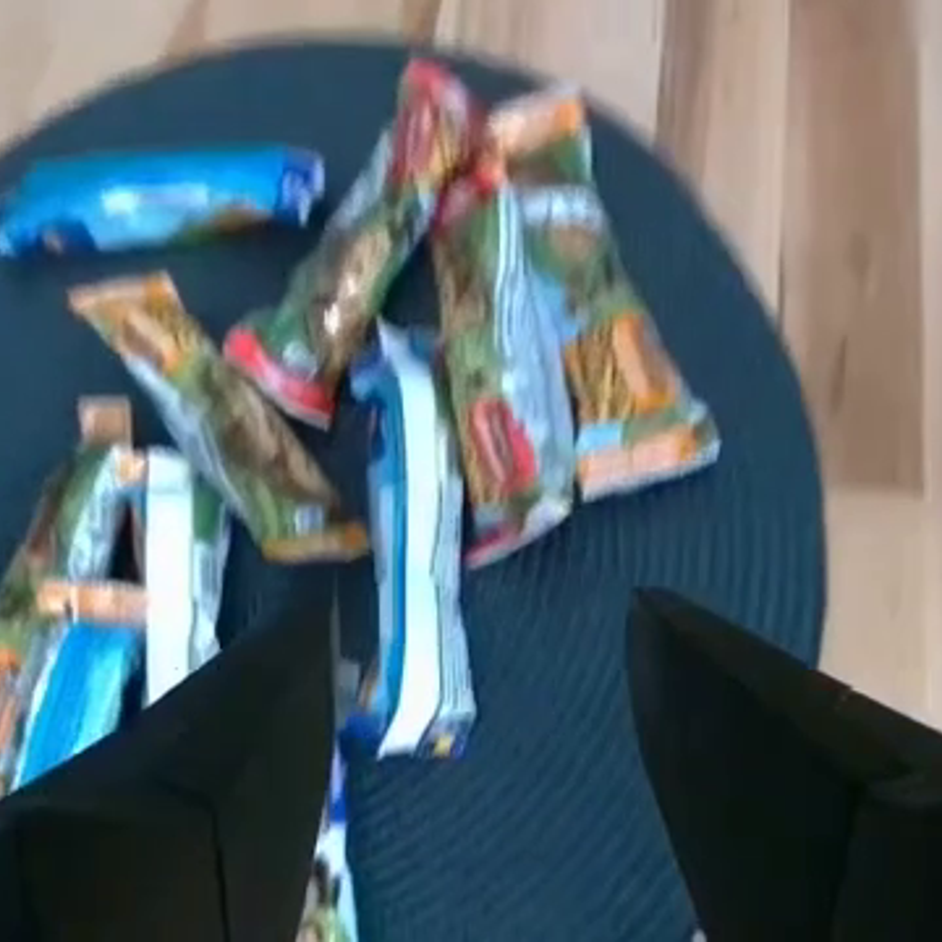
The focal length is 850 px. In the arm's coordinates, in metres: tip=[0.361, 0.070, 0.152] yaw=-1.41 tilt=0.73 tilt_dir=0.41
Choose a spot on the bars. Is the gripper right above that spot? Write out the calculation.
Bars: pixel (388, 448)
Spot straight below the gripper: (545, 707)
Offset right in the image ≈ -0.042 m
Offset up in the image ≈ 0.075 m
Image right, in the arm's axes = (cos(yaw), sin(yaw)) = (cos(-1.41), sin(-1.41)) = (0.160, -0.987)
Image up, in the arm's axes = (-sin(yaw), cos(yaw)) = (0.987, 0.160)
Move = offset right × image right + offset up × image up = -0.042 × (0.160, -0.987) + 0.075 × (0.987, 0.160) = (0.067, 0.053) m
Target = tip + move = (0.361, 0.070) + (0.067, 0.053) = (0.428, 0.123) m
Distance to move = √(0.067² + 0.053²) = 0.085 m
Lined up (within 0.02 m)? 0.085 ≥ 0.02, so no
